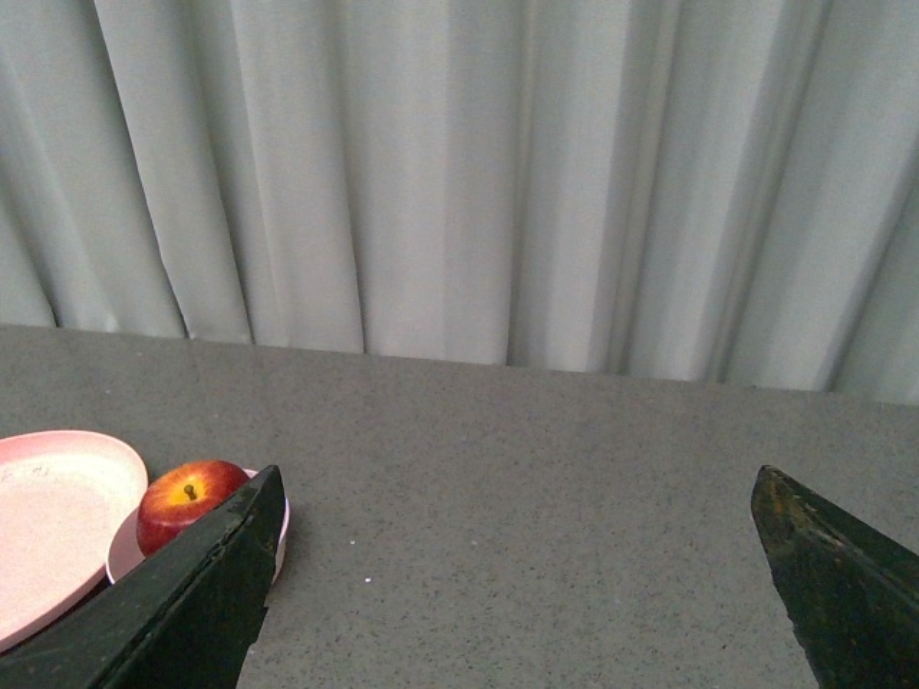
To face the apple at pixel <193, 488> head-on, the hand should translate 190 millimeters to the left and 204 millimeters down.
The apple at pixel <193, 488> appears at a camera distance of 385 millimeters.
